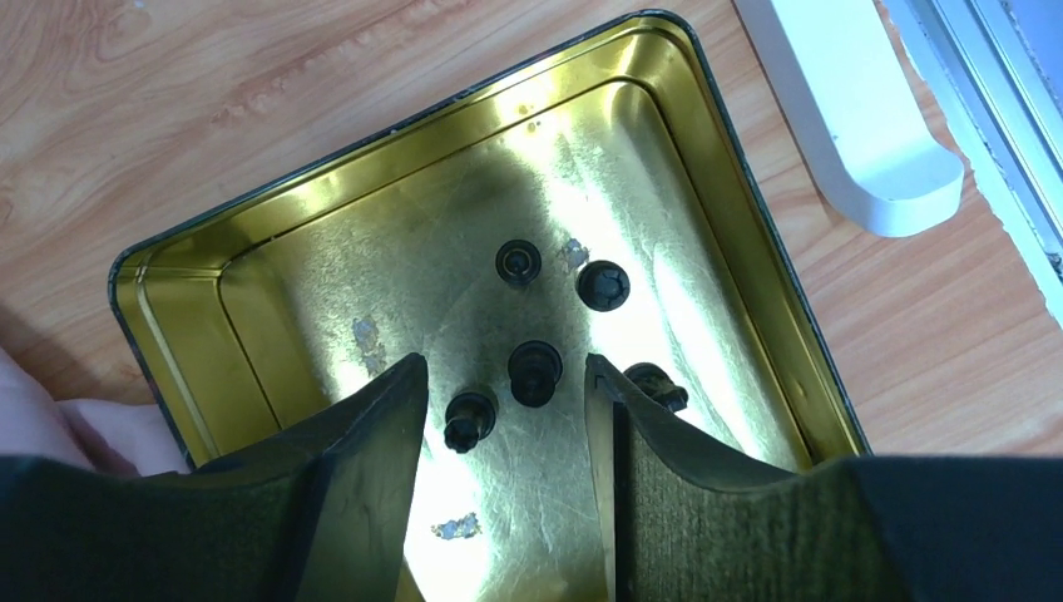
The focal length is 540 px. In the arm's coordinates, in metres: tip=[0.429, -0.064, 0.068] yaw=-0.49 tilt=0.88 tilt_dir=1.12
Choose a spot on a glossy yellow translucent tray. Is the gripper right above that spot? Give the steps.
Glossy yellow translucent tray: pixel (330, 276)
Spot straight below the gripper: (514, 355)
Gap right in the image ≈ -0.066 m
Gap up in the image ≈ 0.027 m
Image right, in the arm's axes = (cos(yaw), sin(yaw)) = (cos(-0.49), sin(-0.49)) = (0.882, -0.471)
Image up, in the arm's axes = (-sin(yaw), cos(yaw)) = (0.471, 0.882)
Move = gap right · image right + gap up · image up = -0.066 · (0.882, -0.471) + 0.027 · (0.471, 0.882) = (-0.045, 0.055) m
New position = tip + move = (0.429, -0.064) + (-0.045, 0.055) = (0.384, -0.009) m
Distance to move = √((-0.045)² + 0.055²) = 0.071 m
Lined up (within 0.02 m)? 0.071 ≥ 0.02, so no
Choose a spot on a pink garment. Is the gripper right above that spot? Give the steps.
Pink garment: pixel (108, 438)
Spot straight below the gripper: (514, 355)
Gap right in the image ≈ -0.135 m
Gap up in the image ≈ -0.028 m
Image right, in the arm's axes = (cos(yaw), sin(yaw)) = (cos(-0.49), sin(-0.49)) = (0.882, -0.471)
Image up, in the arm's axes = (-sin(yaw), cos(yaw)) = (0.471, 0.882)
Move = gap right · image right + gap up · image up = -0.135 · (0.882, -0.471) + (-0.028) · (0.471, 0.882) = (-0.132, 0.039) m
New position = tip + move = (0.429, -0.064) + (-0.132, 0.039) = (0.297, -0.025) m
Distance to move = √((-0.132)² + 0.039²) = 0.138 m
Lined up (within 0.02 m)? 0.138 ≥ 0.02, so no
